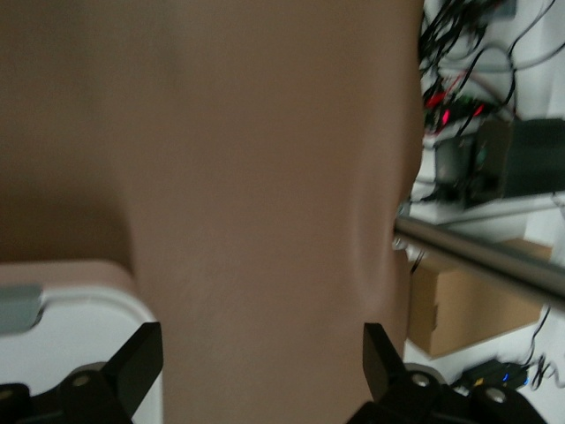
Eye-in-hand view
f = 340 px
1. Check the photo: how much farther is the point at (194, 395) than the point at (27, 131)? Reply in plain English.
Just about 14.4 cm.
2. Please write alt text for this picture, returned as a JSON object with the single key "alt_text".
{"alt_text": "Close view from a gripper camera of a plain brown surface, with black gripper fingers at the bottom, a partly visible white object at lower left, and cables, a cardboard box and a metal bar at right."}
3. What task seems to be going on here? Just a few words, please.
Unclear; perhaps approaching the white object
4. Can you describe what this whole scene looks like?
A plain brown surface fills most of the view, with two black gripper fingers poking in at the bottom and part of a white object with a grey piece at the lower left. Off to the right, beyond the brown surface, are a metal bar, a cardboard box, dark boxy equipment and a tangle of black cables against a white background.
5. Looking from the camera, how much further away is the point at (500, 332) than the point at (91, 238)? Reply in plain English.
Something like 30.6 cm.
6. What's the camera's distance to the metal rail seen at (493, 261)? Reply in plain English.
Somewhere near 39.6 cm.
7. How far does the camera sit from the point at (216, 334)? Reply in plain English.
It's 49.3 cm away.
